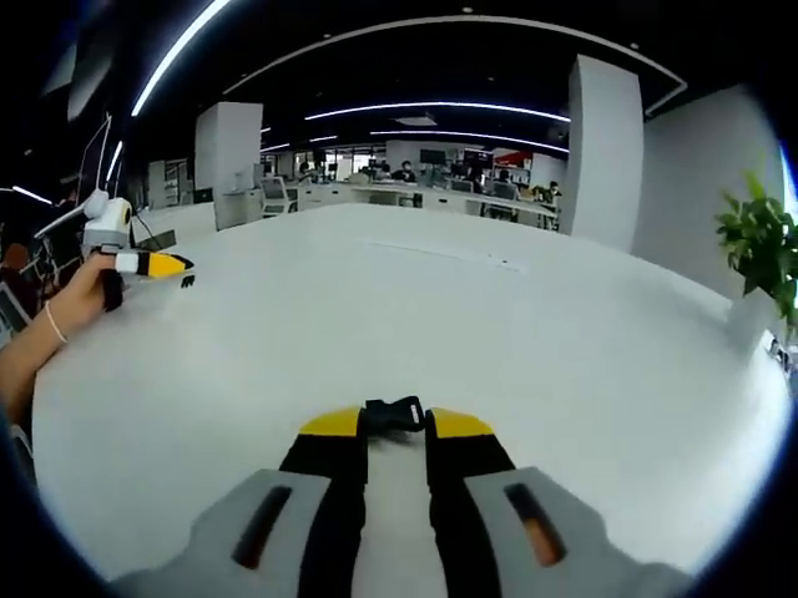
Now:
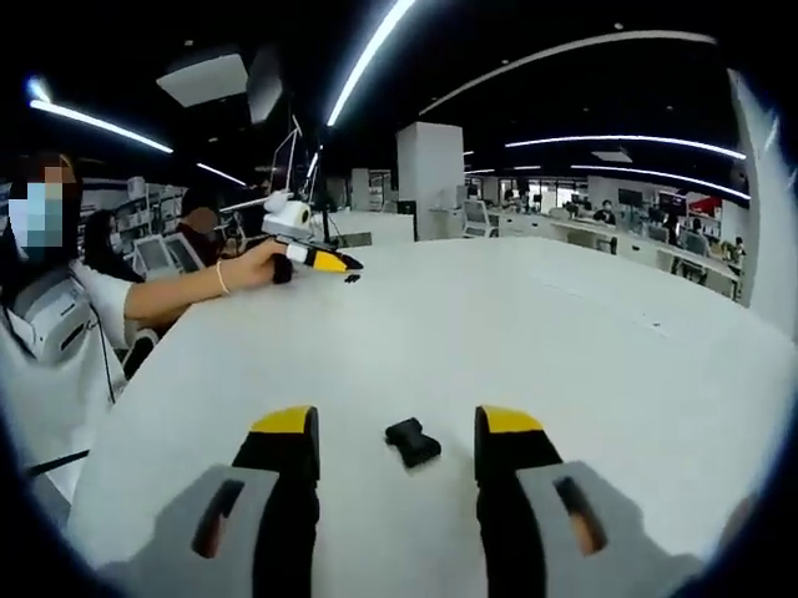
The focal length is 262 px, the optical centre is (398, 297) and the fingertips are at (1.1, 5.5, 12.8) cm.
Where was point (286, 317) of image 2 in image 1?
[133, 344]
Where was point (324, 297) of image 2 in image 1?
[164, 310]
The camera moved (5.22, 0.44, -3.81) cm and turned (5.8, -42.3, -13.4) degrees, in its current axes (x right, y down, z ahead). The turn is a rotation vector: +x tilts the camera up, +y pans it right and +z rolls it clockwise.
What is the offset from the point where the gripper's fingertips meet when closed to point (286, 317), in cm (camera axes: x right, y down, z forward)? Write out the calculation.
Same point in image 1: (133, 344)
Lens distortion: too large to triangulate
Estimated depth ≈ 30.3 cm
Right of the camera ≈ -13.9 cm
Down from the camera ≈ 2.4 cm
From the fingertips = (right, down, depth) - fingertips = (-13.9, 2.4, 30.3) - (1.1, 5.5, 12.8) = (-15.0, -3.1, 17.5) cm
Would closing now pinch that exact spot? no
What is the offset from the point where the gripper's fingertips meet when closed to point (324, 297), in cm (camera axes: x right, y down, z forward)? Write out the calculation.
Same point in image 1: (164, 310)
Lens distortion: too large to triangulate
Estimated depth ≈ 36.4 cm
Right of the camera ≈ -10.5 cm
Down from the camera ≈ -0.1 cm
From the fingertips = (right, down, depth) - fingertips = (-10.5, -0.1, 36.4) - (1.1, 5.5, 12.8) = (-11.6, -5.6, 23.6) cm
Would closing now pinch that exact spot? no
